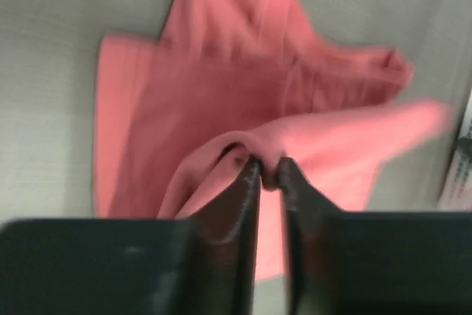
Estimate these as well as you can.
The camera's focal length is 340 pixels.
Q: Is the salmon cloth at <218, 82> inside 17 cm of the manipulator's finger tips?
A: yes
